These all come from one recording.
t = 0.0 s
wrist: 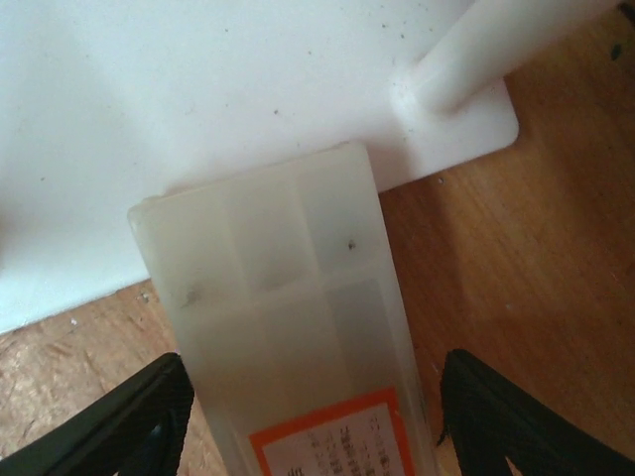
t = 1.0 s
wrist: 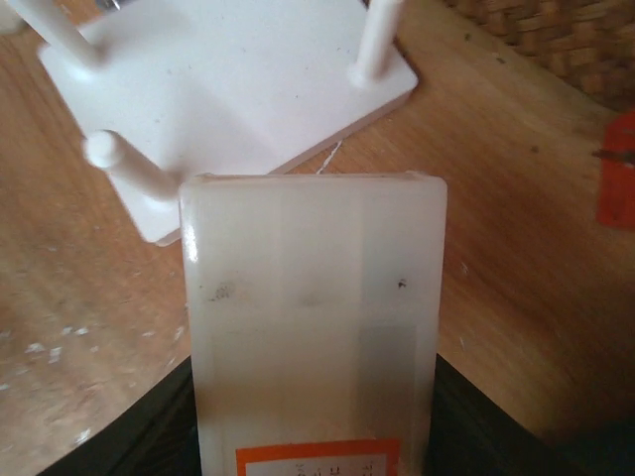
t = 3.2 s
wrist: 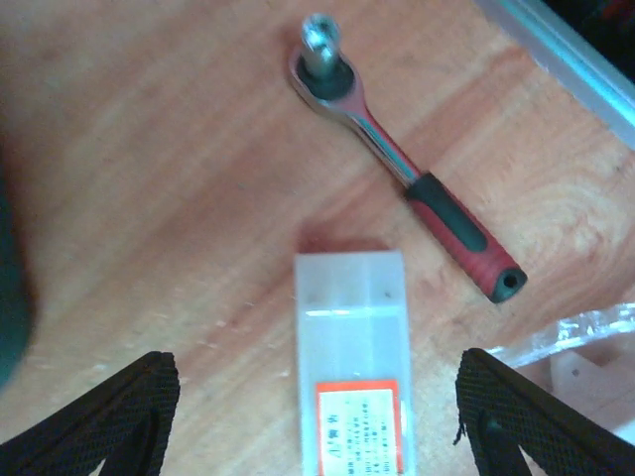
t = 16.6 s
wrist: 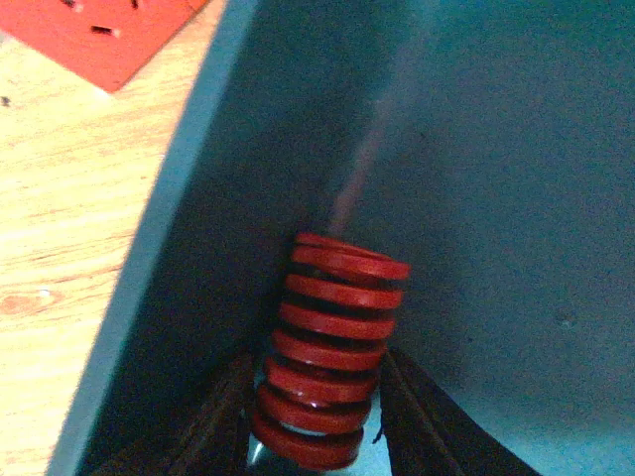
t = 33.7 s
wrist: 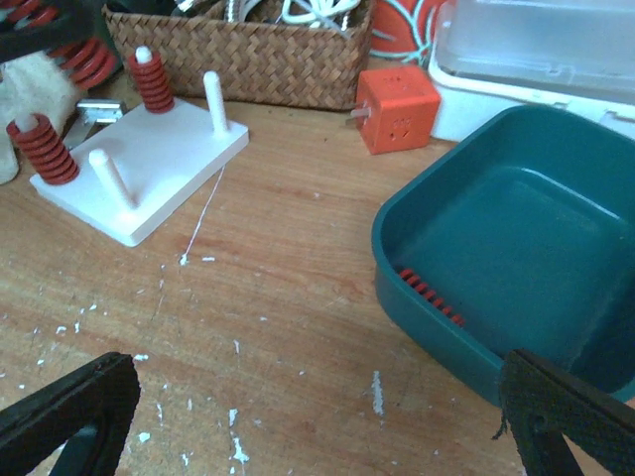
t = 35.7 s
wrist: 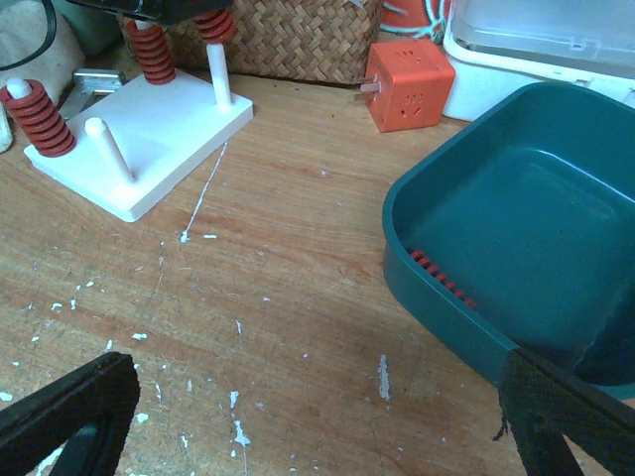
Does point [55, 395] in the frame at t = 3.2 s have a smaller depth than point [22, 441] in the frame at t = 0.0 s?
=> No.
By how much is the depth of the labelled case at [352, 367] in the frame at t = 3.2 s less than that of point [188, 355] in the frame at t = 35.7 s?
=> 0.07 m.
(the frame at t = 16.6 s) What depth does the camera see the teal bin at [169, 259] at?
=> 0.06 m.
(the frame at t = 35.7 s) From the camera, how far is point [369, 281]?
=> 0.27 m.
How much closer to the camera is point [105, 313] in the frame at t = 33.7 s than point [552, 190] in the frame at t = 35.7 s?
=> 0.06 m.
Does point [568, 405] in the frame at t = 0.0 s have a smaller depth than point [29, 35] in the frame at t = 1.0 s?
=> Yes.
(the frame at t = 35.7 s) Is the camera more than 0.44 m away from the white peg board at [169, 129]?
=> No.
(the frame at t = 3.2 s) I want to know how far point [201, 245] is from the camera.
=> 0.19 m.
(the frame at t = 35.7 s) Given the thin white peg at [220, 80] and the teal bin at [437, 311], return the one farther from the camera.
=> The thin white peg.
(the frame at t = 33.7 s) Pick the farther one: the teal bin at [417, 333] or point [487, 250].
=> Point [487, 250].
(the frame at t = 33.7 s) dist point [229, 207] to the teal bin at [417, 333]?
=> 0.19 m.
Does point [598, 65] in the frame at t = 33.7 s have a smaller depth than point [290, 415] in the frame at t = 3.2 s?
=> No.
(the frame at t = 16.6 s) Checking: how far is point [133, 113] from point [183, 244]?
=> 0.10 m.
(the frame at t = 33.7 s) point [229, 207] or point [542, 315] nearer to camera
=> Point [542, 315].
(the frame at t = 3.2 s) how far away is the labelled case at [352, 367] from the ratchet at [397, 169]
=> 0.09 m.
